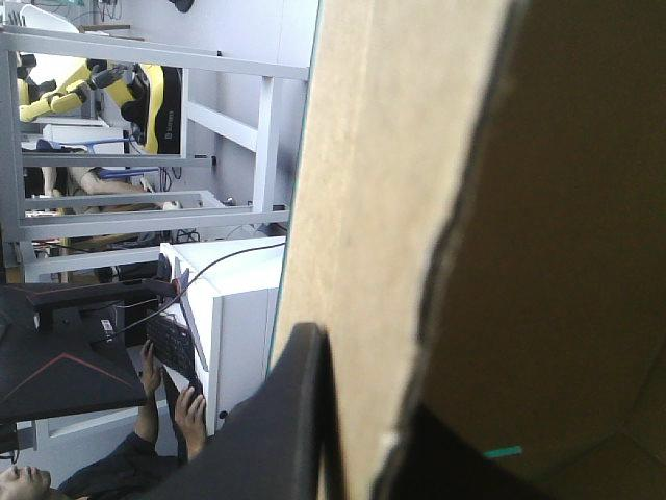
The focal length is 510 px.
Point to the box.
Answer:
(395, 208)

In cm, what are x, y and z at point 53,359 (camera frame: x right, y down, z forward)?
(-64.3, 31.7, 121.5)

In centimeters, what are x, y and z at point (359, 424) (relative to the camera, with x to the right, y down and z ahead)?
(0.5, 3.0, 7.7)

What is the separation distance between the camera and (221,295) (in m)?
1.254

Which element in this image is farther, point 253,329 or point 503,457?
point 253,329

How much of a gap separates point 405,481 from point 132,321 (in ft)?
4.901

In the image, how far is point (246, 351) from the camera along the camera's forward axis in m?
1.318

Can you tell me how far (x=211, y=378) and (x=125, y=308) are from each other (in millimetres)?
345

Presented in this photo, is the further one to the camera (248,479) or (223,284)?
(223,284)

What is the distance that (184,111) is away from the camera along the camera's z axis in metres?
2.785

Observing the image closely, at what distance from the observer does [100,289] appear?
141.5 centimetres

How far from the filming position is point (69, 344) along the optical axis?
127.8cm

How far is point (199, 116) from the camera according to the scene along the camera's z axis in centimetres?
263.0

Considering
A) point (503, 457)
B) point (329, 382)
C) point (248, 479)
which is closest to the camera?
point (248, 479)

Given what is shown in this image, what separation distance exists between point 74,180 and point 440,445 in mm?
3259

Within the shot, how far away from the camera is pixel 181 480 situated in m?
0.062

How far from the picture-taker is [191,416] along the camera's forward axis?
51.05 inches

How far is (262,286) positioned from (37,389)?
0.540 metres
